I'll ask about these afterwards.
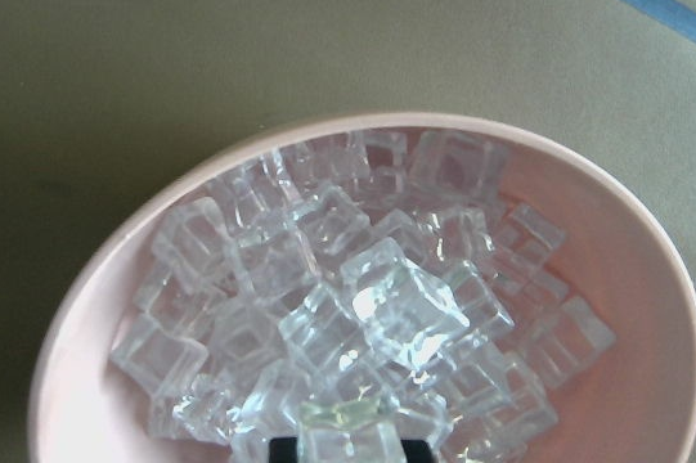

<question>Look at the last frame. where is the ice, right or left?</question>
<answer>Left</answer>
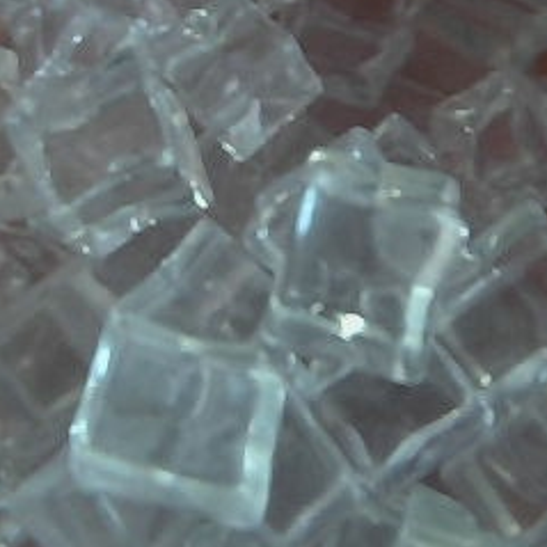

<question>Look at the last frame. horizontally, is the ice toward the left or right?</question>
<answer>Left</answer>
